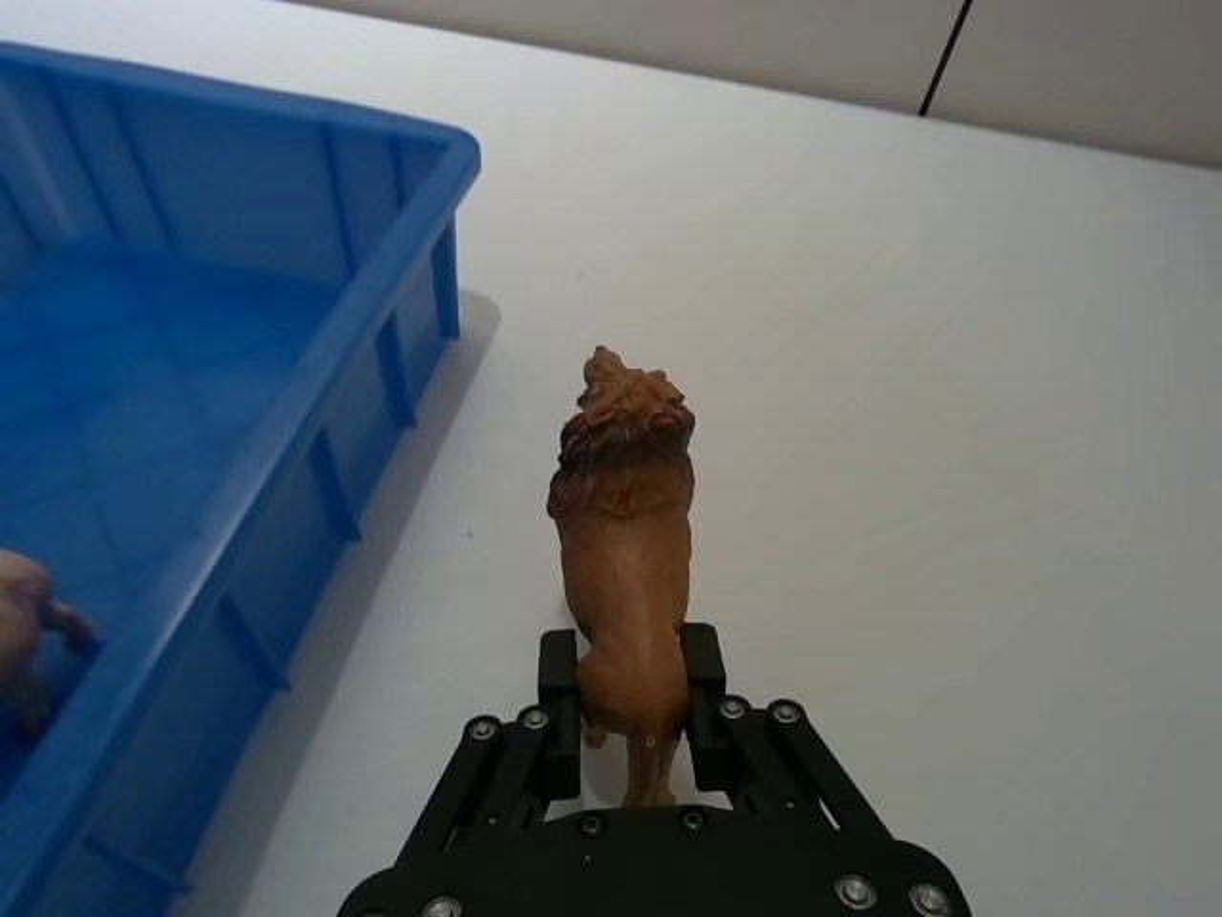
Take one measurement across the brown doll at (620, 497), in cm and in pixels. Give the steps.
Real span ≈ 8.0 cm
Edge pixels: (614, 730), (624, 363)
Span in the image = √((624 − 614)² + (730 − 363)²) = 367 px
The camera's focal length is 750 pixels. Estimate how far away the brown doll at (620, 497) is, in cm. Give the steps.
Distance from the camera = focal length × real span ÷ span in the image = 750 × 8.0 ÷ 367 = 16.3 cm
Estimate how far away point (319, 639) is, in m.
0.21
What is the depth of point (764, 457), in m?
0.27
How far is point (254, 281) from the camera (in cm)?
29.1
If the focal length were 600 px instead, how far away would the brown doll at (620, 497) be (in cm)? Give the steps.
Distance from the camera = focal length × real span ÷ span in the image = 600 × 8.0 ÷ 367 = 13.1 cm
